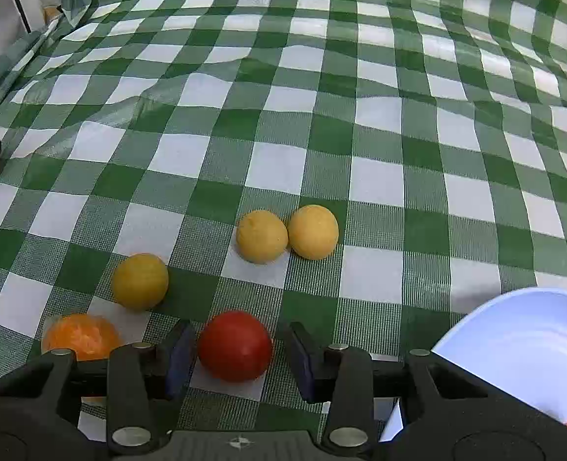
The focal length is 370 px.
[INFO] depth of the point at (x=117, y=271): 16.1 centimeters
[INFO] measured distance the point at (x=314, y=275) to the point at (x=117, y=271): 9.8 centimeters
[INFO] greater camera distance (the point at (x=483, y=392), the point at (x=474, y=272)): the point at (x=474, y=272)
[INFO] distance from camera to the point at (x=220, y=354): 13.3 centimeters
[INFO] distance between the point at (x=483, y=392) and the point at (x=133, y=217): 18.7 centimeters
